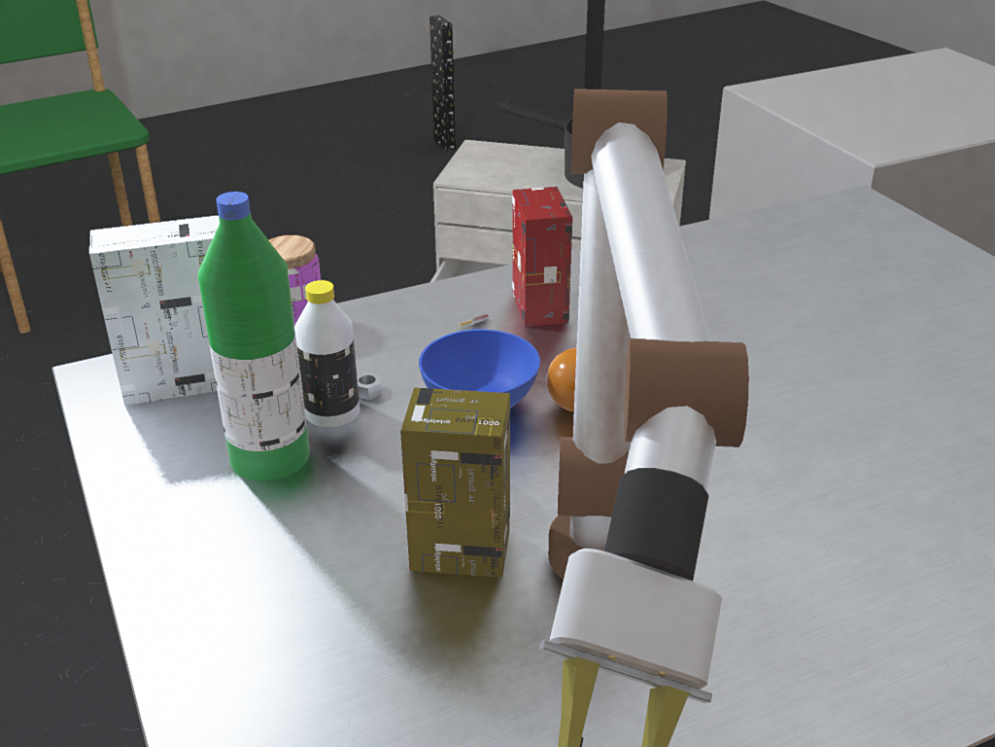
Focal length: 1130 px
1. If you measured from the camera, how much farther would the nut located at (369, 385) be than the bottle located at (253, 346) in feet? Tell me briefly.
Approximately 0.7 ft.
2. If you measured from the camera, how much farther would the point at (208, 402) be than the box located at (457, 480) in feet? Tell me briefly.
Approximately 1.0 ft.
3. If you measured from the camera, how much farther would the point at (485, 370) be than the point at (931, 493) in feet? Tell me briefly.
Approximately 0.6 ft.
4. If you measured from the camera, how much farther would the point at (943, 25) be than the point at (526, 281) in feet? Tell me briefly.
Approximately 10.6 ft.
